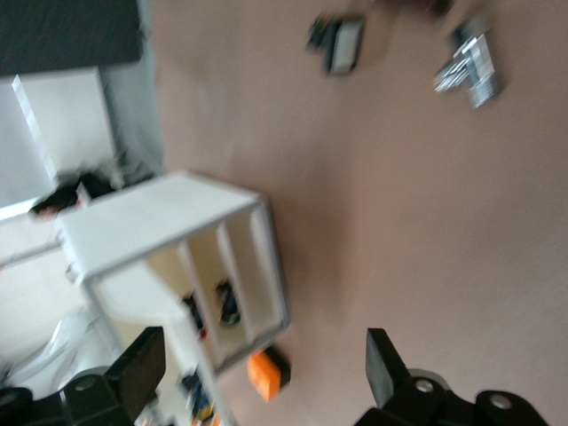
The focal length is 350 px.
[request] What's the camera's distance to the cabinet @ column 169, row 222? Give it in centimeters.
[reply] 53.9
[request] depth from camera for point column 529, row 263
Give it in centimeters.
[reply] 28.6
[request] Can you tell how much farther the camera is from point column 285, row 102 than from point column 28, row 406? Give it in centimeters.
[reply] 36.1
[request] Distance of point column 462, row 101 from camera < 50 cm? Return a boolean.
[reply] true
